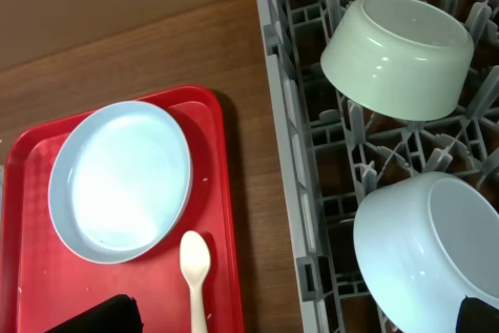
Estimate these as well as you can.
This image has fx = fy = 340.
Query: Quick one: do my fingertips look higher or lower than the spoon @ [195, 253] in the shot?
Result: Lower
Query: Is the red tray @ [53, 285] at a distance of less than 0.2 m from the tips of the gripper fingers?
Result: nope
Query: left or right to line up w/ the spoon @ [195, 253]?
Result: Left!
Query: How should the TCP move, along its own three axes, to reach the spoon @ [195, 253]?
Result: Left: 0.104 m, down: 0.135 m, forward: 0.218 m
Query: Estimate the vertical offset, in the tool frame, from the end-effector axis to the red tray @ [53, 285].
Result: Down: 0.195 m
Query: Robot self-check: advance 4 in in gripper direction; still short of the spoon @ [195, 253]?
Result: yep
